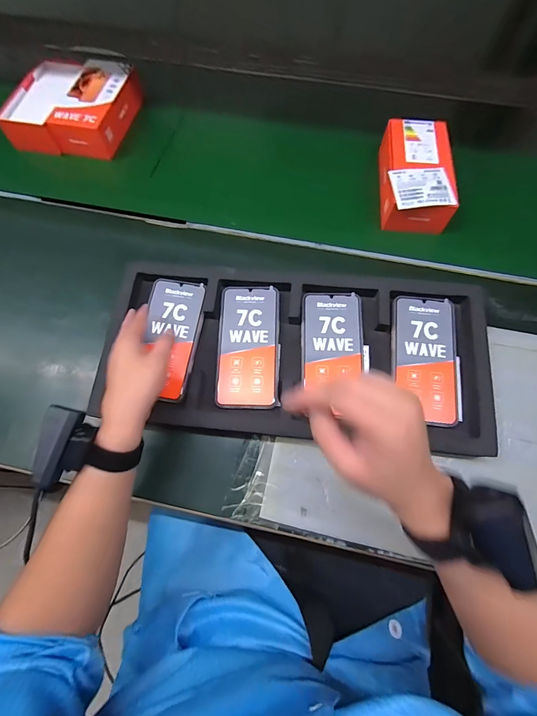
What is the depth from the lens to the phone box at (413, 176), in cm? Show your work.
Edges: (418, 120), (418, 233)
Physical size parallel to the image plane: about 18.0 cm
Apparent size = 233 - 120 = 113 px
Focal length: about 340 px
Distance = focal length * physical size / apparent size = 340 * 18.0 / 113 = 54.2 cm
